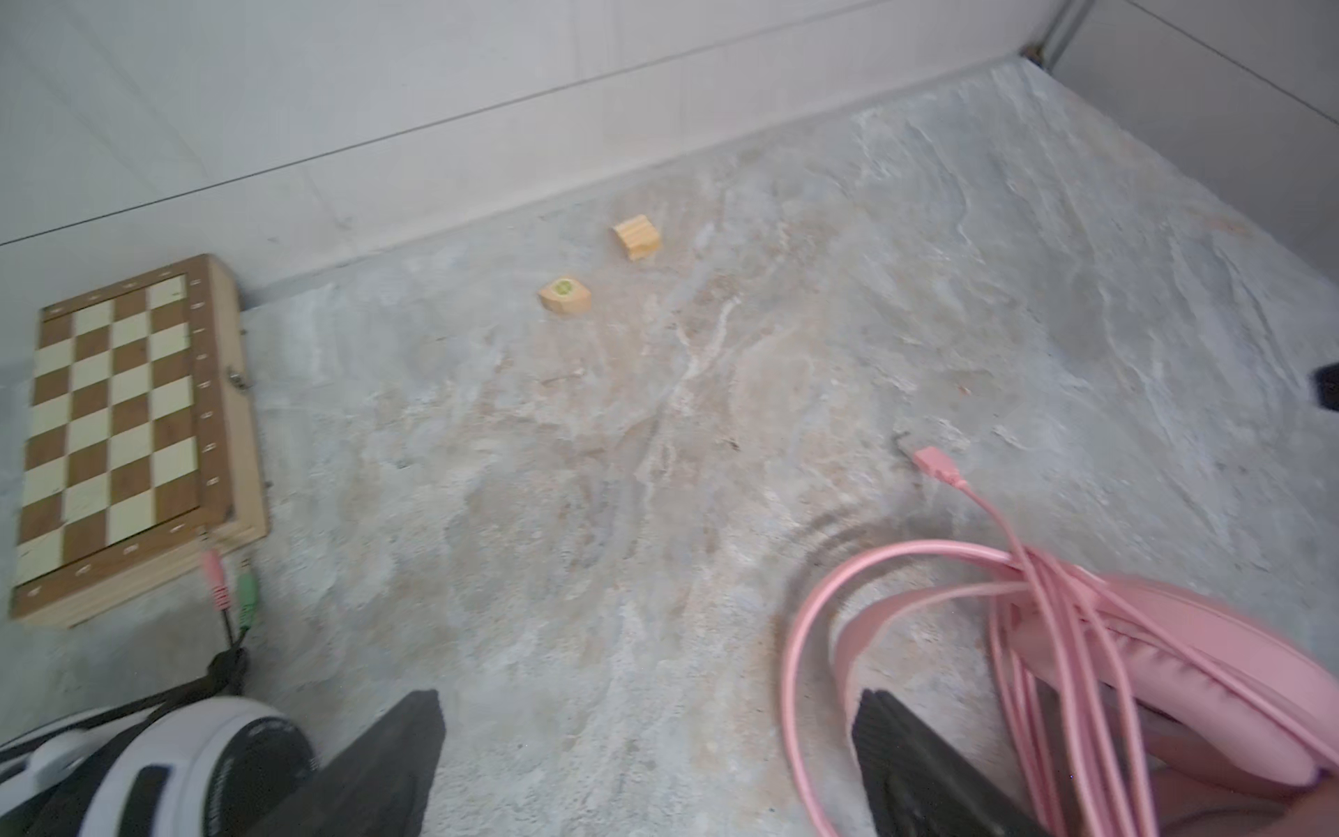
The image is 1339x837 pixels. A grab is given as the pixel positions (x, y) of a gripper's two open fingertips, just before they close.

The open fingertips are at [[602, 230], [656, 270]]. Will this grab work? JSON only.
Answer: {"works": true}

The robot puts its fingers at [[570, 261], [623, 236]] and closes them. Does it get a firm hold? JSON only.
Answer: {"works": false, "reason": "finger_hits_object"}

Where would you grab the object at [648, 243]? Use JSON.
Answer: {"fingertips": [[619, 216], [657, 272]]}

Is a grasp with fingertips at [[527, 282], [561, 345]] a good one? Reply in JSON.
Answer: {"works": false, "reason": "slips"}

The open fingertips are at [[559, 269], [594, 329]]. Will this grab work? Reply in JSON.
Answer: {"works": true}

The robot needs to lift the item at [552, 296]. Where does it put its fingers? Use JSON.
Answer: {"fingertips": [[545, 278], [595, 326]]}

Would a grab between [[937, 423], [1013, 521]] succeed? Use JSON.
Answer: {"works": false, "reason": "slips"}

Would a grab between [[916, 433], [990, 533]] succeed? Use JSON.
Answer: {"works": true}

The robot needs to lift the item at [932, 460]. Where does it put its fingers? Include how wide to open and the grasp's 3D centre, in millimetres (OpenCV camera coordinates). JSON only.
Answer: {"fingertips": [[921, 492], [958, 459]], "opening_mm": 38, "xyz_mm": [197, 19, 313]}

